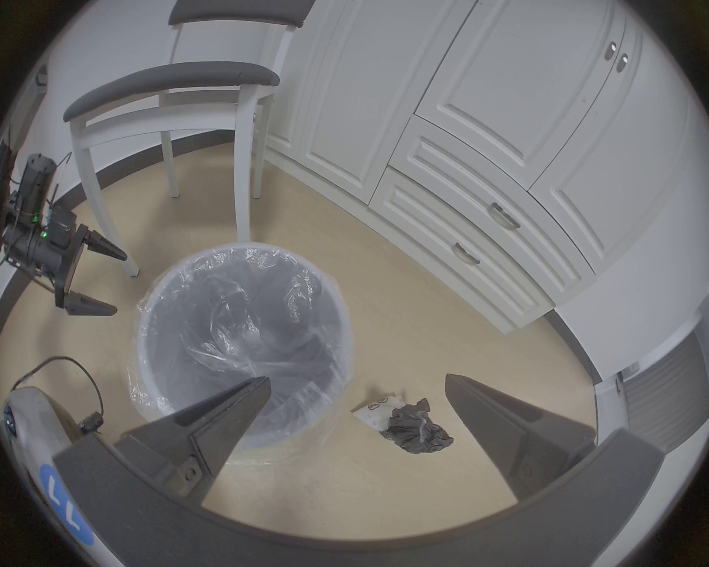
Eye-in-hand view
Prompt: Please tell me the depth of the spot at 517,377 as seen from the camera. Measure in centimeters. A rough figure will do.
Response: Approximately 58 cm

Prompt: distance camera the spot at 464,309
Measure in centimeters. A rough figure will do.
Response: Approximately 69 cm

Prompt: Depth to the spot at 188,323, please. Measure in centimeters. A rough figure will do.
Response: Approximately 19 cm

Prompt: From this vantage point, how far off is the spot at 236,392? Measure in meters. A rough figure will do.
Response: Approximately 0.06 m

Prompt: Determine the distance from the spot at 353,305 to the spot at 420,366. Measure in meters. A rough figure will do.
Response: Approximately 0.25 m

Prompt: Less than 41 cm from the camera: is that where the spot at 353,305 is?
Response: No

